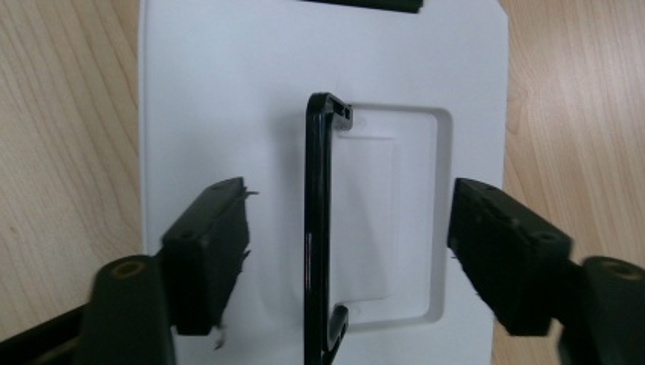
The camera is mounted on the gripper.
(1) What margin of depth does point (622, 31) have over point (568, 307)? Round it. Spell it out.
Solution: fifteen centimetres
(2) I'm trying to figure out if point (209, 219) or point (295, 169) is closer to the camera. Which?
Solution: point (209, 219)
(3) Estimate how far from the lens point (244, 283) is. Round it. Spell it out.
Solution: fifteen centimetres
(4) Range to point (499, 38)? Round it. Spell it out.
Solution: seventeen centimetres
